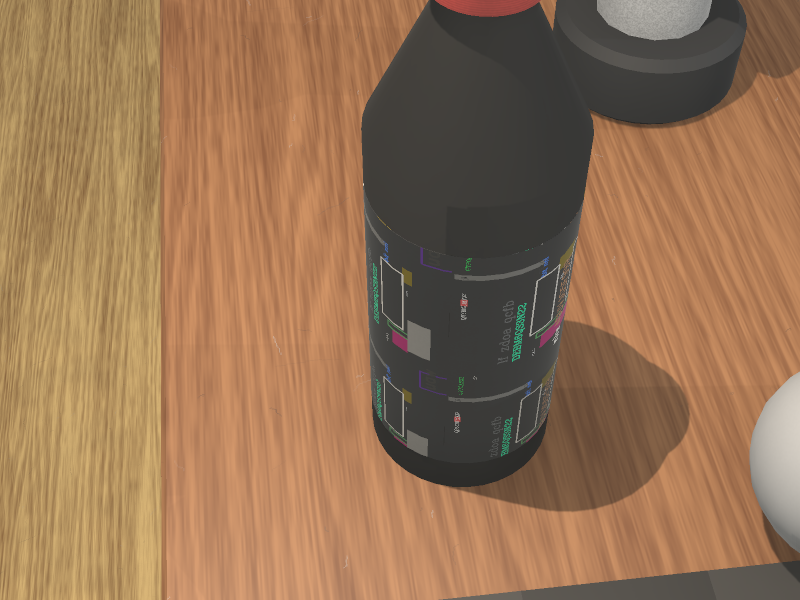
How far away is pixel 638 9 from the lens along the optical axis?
477mm

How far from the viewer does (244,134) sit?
50.0 cm

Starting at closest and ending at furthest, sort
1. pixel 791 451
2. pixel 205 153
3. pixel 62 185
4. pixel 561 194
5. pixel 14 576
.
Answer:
pixel 561 194 < pixel 791 451 < pixel 205 153 < pixel 14 576 < pixel 62 185

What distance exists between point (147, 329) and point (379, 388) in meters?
1.27

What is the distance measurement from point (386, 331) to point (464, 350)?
2.7cm

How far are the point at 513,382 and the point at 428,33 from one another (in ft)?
0.38

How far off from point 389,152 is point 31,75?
180.8 cm

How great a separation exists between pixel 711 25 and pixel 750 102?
0.04 meters

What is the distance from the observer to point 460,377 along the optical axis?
33.8cm

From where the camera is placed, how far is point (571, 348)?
42.3 centimetres

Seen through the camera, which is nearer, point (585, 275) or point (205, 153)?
point (585, 275)

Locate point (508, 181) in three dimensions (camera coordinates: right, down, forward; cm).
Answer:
(2.7, -2.9, 28.2)

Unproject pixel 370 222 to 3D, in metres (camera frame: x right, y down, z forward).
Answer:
(-0.008, -0.021, 0.316)

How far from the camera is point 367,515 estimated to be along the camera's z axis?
1.240 ft

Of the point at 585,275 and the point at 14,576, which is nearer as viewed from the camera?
the point at 585,275

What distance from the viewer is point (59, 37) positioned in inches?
79.52

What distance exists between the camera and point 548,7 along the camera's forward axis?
1.834 ft

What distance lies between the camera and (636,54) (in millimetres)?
479

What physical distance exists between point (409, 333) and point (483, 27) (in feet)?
0.33

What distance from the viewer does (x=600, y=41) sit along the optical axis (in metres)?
0.48

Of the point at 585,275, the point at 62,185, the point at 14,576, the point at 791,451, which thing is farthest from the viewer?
the point at 62,185

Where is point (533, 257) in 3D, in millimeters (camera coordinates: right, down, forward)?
(35, -11, 304)
